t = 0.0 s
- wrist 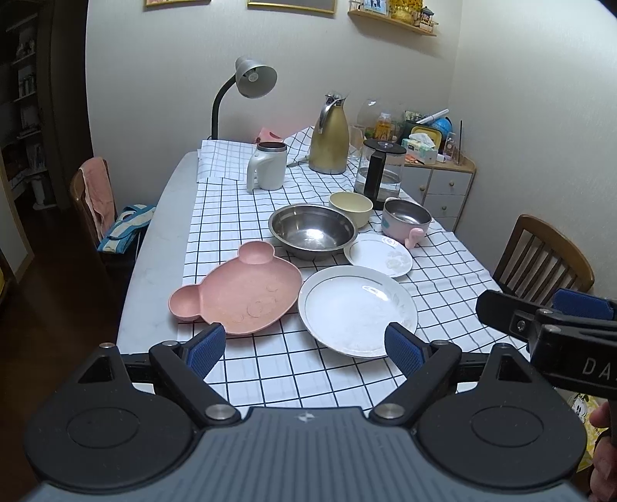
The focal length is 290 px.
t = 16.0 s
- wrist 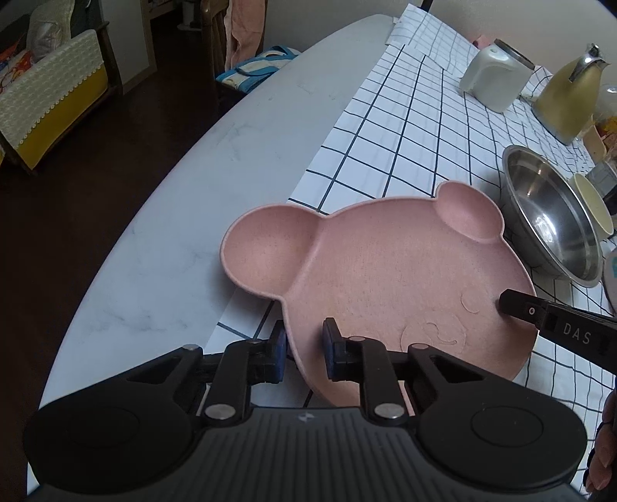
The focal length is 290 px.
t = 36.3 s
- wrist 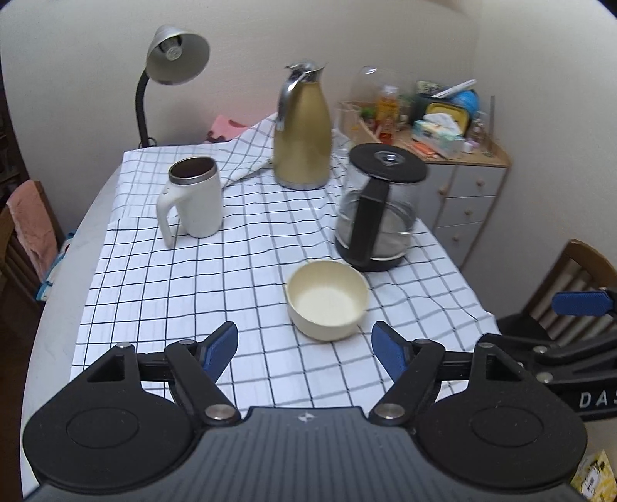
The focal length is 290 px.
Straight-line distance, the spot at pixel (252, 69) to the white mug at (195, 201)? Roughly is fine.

599 mm.

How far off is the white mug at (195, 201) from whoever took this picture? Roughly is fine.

459 mm.

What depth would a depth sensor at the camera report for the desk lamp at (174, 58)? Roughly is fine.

465 mm.

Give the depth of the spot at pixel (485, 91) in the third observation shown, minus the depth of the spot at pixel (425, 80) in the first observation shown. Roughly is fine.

-367 mm.

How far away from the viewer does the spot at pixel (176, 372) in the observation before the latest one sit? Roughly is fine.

74 mm.

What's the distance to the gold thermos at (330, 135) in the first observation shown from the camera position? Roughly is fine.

924 mm.

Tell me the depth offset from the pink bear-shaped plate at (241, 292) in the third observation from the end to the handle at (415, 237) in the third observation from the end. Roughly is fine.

108 mm.

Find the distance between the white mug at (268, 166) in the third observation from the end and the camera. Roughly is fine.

797 mm.

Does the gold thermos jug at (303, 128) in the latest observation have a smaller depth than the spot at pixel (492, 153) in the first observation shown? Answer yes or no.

Yes.

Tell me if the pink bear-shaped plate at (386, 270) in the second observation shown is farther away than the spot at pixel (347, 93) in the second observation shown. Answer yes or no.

No.

